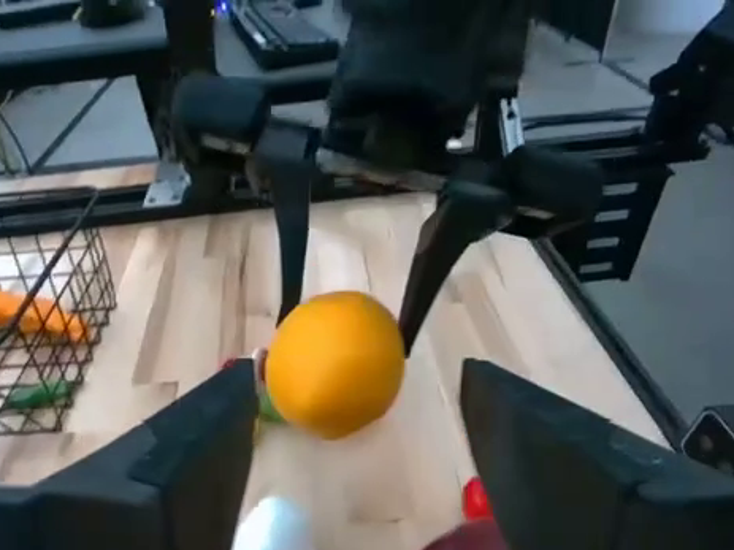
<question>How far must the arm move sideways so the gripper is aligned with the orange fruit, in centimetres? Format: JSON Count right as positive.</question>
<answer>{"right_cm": -0.3}</answer>
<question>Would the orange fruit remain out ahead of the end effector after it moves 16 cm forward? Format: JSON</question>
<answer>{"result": false}</answer>
